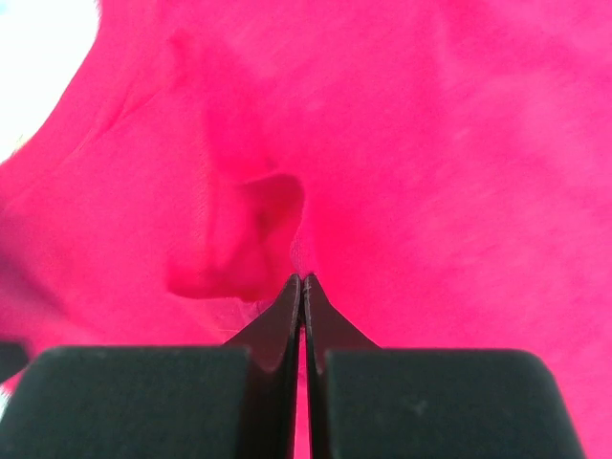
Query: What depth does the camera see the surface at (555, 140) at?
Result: 19.2 cm
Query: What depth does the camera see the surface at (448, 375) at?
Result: 3.2 cm
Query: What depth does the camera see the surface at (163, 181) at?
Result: 19.5 cm
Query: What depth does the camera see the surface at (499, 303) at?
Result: 20.0 cm
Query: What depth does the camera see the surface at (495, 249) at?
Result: 19.8 cm
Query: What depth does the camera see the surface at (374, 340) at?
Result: 20.3 cm
